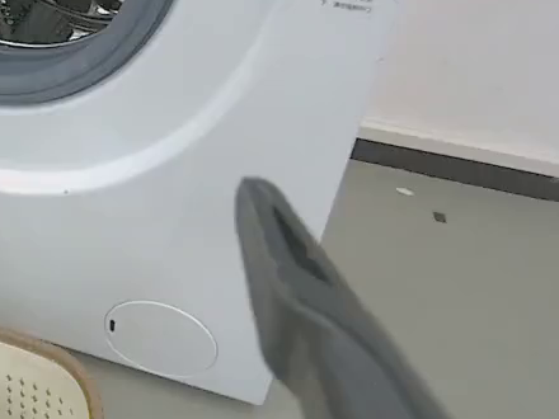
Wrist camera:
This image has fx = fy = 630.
pixel 250,380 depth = 26 inches.
pixel 198,210 depth from viewpoint = 20 inches.
pixel 532,392 camera range = 32 inches.
depth reading for pixel 220,372 = 25 inches.
camera depth of pixel 478,408 = 31 inches.
real distance pixel 198,210 to pixel 532,392 = 19 inches.
